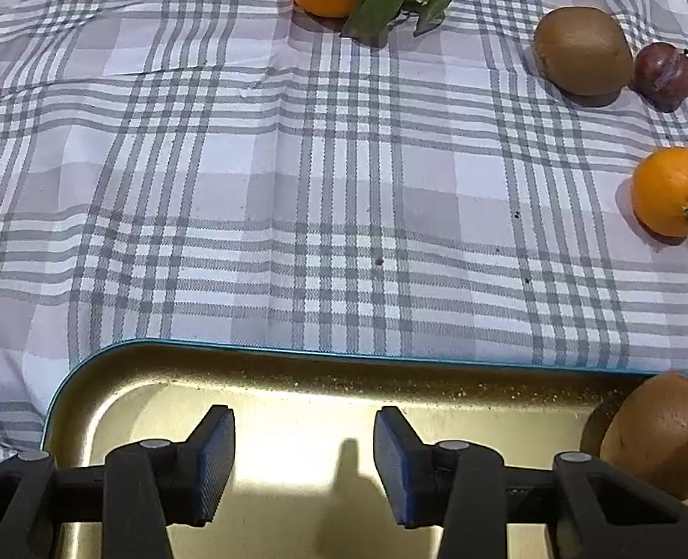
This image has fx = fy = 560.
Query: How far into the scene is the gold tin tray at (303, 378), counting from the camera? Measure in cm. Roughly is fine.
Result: Around 22 centimetres
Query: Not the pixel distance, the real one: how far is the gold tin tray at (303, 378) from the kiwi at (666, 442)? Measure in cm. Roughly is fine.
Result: Around 15 centimetres
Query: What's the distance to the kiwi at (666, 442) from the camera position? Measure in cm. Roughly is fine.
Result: Around 18 centimetres
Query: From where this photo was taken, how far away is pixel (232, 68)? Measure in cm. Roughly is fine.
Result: Around 28 centimetres
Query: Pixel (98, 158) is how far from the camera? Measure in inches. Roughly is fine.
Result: Around 10 inches
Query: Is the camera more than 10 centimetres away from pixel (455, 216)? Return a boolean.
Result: True
